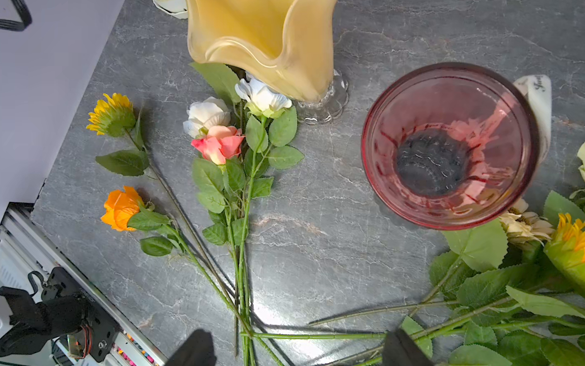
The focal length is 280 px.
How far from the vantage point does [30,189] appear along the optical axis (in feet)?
2.122

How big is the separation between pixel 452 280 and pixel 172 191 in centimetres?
45.3

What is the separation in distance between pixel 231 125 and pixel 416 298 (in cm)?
36.7

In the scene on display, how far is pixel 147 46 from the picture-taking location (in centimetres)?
56.2

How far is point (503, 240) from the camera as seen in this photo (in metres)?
0.283

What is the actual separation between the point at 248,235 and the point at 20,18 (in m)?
0.329

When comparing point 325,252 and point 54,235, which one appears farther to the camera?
point 54,235

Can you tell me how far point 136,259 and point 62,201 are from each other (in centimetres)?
23.1

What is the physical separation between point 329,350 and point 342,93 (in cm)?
34.2

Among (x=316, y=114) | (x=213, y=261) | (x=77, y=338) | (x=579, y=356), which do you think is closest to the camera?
(x=579, y=356)

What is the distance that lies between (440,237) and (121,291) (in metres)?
0.539

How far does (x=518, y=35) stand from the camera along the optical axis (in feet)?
1.170

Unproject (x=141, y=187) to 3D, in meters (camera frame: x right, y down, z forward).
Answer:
(-0.282, 0.009, 0.524)

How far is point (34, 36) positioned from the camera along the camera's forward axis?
54.1 cm

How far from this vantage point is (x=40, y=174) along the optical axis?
0.649 meters

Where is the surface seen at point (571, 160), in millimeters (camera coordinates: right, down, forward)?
(329, -24, 324)

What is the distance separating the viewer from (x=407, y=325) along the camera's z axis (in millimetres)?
351

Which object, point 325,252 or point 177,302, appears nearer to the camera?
point 325,252

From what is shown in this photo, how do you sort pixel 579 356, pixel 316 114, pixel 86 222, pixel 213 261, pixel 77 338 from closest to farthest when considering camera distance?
pixel 579 356
pixel 316 114
pixel 213 261
pixel 77 338
pixel 86 222

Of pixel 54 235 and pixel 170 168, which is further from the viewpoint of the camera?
pixel 54 235

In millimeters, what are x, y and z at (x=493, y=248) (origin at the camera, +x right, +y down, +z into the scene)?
(215, 65, 294)

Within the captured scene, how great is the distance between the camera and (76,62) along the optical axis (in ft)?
1.990

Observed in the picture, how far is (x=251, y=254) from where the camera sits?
1.432 feet
